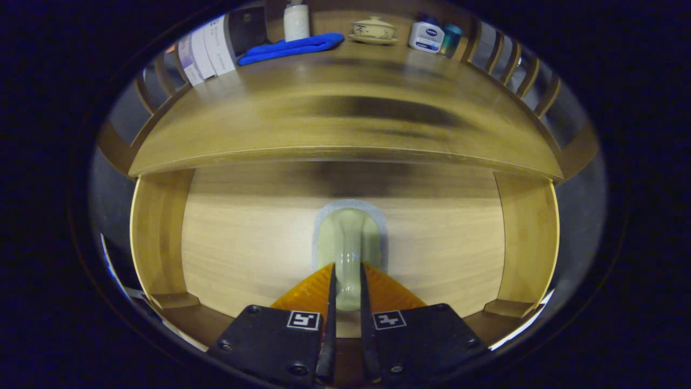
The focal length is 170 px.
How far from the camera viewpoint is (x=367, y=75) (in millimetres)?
109

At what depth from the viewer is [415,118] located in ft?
0.291

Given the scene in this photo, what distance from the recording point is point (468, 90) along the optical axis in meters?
0.117

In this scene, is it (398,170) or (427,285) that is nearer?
(427,285)

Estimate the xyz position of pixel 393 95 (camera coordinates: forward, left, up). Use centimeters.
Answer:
(9.7, -3.0, 8.1)

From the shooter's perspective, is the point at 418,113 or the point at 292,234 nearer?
the point at 418,113

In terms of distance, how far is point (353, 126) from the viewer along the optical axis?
8.4 cm

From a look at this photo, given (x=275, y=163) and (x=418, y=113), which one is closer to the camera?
(x=418, y=113)

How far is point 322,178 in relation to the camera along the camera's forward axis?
20.1 cm

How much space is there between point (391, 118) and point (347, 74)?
0.074 meters

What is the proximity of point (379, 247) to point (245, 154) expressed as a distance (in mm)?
143

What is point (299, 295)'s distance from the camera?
0.290 feet

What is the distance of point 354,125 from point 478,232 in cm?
20.8

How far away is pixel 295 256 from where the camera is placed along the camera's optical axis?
0.548ft

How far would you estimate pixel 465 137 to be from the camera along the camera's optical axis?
8.5 cm

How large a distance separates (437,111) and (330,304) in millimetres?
154

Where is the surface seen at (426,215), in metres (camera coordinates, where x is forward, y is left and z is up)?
(0.184, -0.087, -0.022)

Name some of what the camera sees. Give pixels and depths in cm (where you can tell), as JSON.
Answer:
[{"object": "blue label", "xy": [426, 37]}, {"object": "box", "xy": [212, 51]}, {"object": "white bottle", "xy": [296, 22]}, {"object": "blue cloth", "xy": [291, 47]}, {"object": "saucer", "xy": [373, 41]}, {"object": "light green handle", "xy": [349, 237], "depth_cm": 14.7}]
